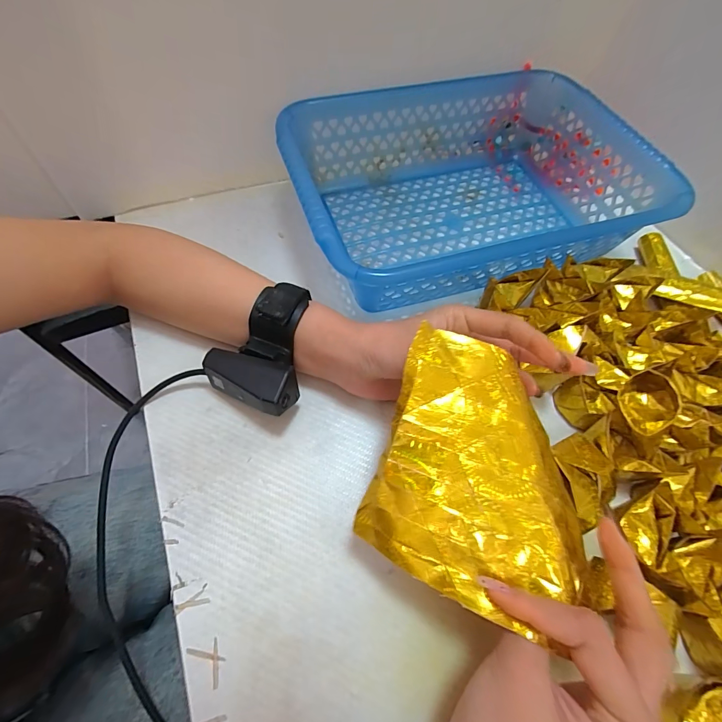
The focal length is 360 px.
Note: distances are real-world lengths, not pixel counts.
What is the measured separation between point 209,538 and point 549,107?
1.799 feet

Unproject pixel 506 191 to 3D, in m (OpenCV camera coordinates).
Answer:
(0.169, -0.196, 0.422)

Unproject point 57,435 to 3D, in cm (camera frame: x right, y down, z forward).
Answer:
(-84.3, 20.8, 100.9)

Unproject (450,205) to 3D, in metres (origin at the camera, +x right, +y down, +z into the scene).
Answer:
(0.101, -0.176, 0.412)

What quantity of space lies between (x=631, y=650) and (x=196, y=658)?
0.748ft

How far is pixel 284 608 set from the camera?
225mm

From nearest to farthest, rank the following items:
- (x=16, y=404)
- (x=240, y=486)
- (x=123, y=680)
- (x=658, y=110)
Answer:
(x=240, y=486), (x=123, y=680), (x=658, y=110), (x=16, y=404)

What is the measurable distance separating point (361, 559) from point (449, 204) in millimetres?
367

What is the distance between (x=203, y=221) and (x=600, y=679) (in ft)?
1.48

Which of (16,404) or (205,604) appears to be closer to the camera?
(205,604)

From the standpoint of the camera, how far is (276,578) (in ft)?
0.77

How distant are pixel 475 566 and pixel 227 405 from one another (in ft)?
0.68

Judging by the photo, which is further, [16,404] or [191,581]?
[16,404]

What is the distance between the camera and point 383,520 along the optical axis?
8.00 inches

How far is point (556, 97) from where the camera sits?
411 mm

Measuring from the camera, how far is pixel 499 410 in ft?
0.67

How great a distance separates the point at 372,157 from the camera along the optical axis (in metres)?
0.41

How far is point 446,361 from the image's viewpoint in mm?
213

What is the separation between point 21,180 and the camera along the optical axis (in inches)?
12.56

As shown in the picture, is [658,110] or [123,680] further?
[658,110]

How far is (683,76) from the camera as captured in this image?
450 millimetres

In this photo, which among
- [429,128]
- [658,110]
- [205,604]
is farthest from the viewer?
[658,110]

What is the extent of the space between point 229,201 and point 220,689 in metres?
0.41
